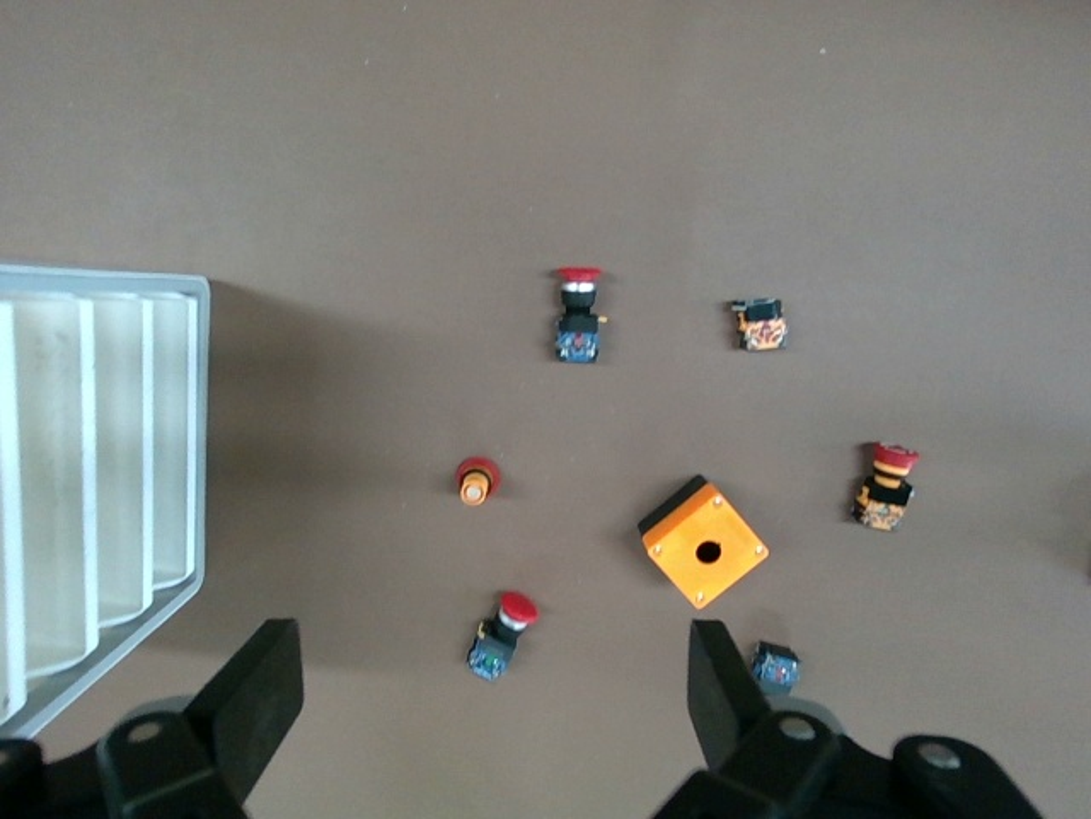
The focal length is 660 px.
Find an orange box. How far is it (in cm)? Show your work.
Pixel: (703, 545)
Edges: (666, 502), (734, 583)
Span in the image = √((734 − 666)² + (583 − 502)²) = 106 px
Physical span ≈ 9.0 cm
Distance = focal length × physical span / span in the image = 660 × 9.0 / 106 = 56.0 cm
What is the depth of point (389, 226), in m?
0.56
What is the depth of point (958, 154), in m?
0.56
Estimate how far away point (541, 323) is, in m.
0.58
